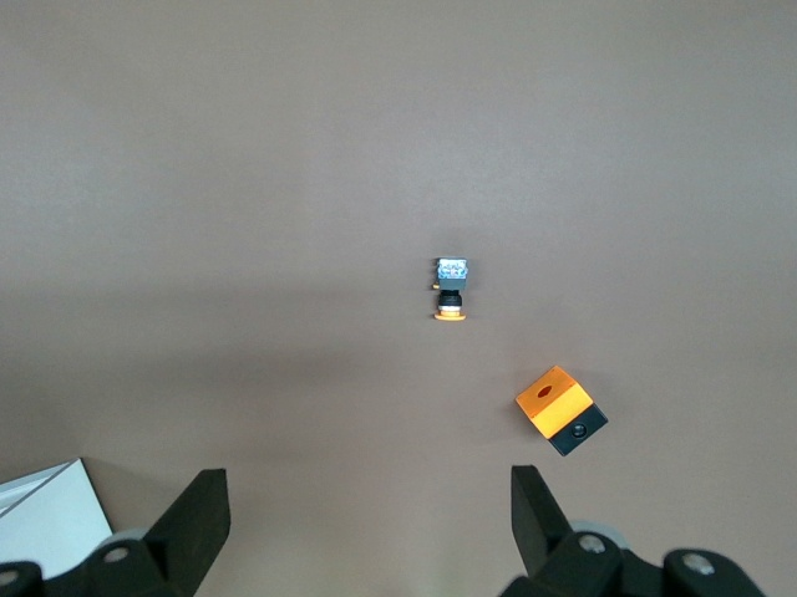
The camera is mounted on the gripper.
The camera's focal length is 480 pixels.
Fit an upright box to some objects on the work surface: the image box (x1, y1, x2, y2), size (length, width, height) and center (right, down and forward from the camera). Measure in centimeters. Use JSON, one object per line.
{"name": "orange and black block", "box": [516, 366, 608, 455], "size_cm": [7.3, 7.1, 7.8], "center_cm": [20.0, 13.6, 60.5]}
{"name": "small toy figure", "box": [433, 257, 468, 321], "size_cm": [7.5, 3.4, 2.8], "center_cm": [6.4, -1.2, 60.4]}

